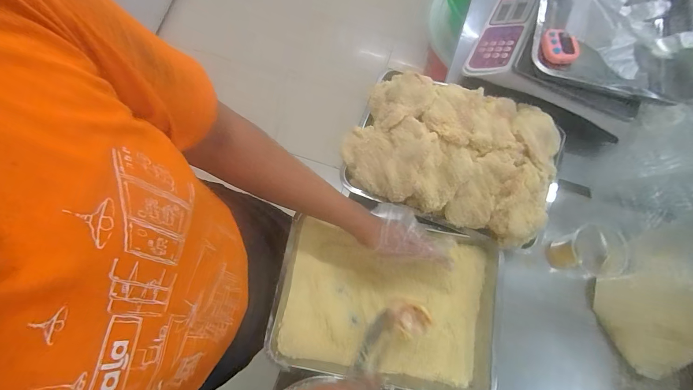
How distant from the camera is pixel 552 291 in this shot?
0.62m

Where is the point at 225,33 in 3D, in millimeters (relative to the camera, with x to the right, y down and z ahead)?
(-879, -1177, 2369)

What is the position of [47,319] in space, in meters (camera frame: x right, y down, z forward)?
(-0.173, 0.072, 0.188)

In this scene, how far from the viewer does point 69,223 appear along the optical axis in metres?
0.20

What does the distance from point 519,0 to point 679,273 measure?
24.21 inches

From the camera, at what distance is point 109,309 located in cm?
22.2

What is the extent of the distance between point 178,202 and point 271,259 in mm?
356

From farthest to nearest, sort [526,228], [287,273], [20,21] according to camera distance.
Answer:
[287,273] → [526,228] → [20,21]

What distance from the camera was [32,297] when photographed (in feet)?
0.59

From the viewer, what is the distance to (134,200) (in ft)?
0.77

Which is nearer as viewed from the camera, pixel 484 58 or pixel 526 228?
pixel 526 228

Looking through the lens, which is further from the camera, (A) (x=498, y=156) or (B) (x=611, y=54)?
(B) (x=611, y=54)

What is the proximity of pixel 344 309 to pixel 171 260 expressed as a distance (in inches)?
15.11

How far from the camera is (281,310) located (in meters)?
0.57

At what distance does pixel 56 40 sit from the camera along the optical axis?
210 mm

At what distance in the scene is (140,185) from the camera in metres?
0.24

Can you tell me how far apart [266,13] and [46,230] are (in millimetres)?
2480

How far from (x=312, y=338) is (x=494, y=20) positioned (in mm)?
765

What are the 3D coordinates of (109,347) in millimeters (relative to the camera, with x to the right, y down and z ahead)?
(-163, 105, 224)

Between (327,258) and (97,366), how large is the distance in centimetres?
41.8

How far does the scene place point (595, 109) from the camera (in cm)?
60.4

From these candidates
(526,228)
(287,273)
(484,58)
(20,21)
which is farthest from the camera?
(484,58)

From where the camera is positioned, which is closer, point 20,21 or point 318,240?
point 20,21
